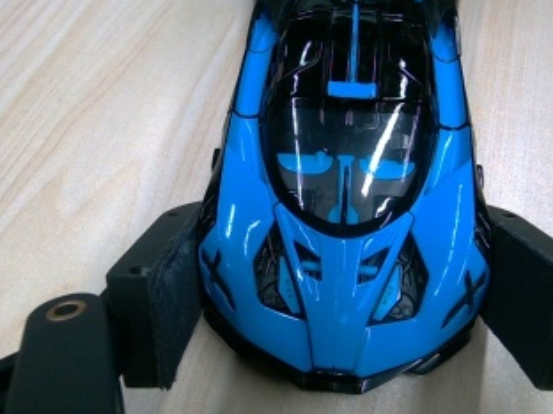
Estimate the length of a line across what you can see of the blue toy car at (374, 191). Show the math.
Physical size ≈ 5.9 cm
Edges: (208, 191), (481, 191)
Size in the image = 481 - 208 = 273 px
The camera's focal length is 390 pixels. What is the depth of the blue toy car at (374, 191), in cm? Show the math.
Depth = focal length × physical size / size in the image = 390 × 5.9 / 273 = 8.4 cm
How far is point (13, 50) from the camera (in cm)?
14.6
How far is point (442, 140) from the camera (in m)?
0.08
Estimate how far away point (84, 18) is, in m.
0.15
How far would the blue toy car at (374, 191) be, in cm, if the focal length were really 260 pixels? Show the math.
Depth = focal length × physical size / size in the image = 260 × 5.9 / 273 = 5.6 cm
